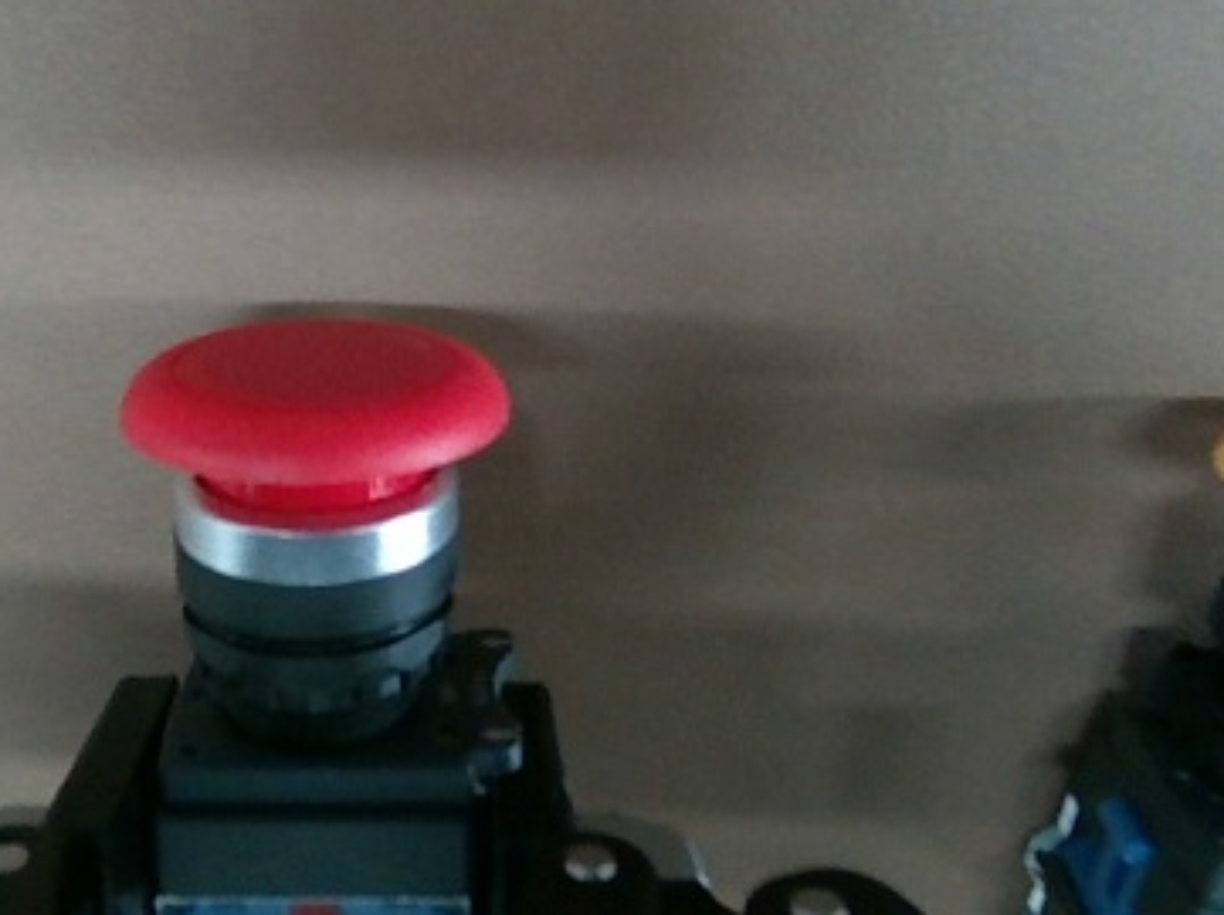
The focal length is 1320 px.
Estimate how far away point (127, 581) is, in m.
0.173
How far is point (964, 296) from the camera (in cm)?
14.9
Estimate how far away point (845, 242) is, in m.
0.149
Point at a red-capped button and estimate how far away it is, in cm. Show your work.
Pixel: (293, 415)
Edge pixels: (123, 416), (506, 416)
Span in the image = 506 - 123 = 383 px
Physical span: about 3.9 cm
Distance from the camera = focal length * physical span / span in the image = 1320 * 3.9 / 383 = 13.4 cm
